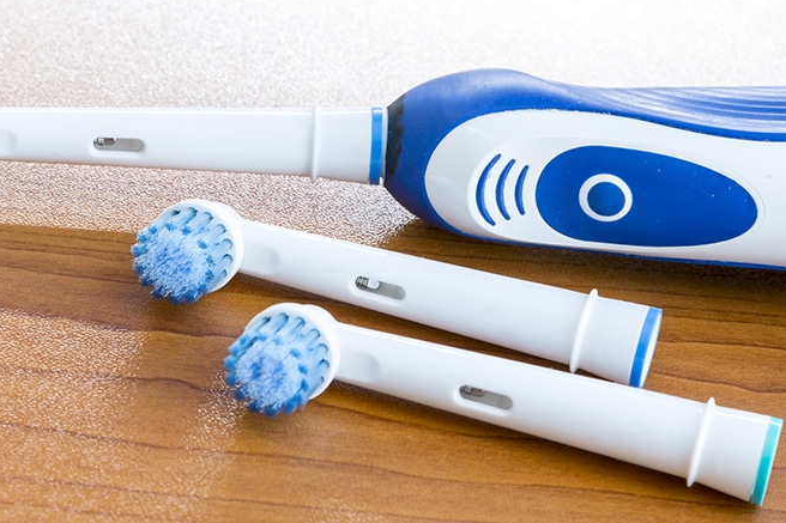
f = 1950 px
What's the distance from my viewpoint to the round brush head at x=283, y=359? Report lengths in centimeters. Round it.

Close to 27 cm.

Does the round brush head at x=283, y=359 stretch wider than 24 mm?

No.

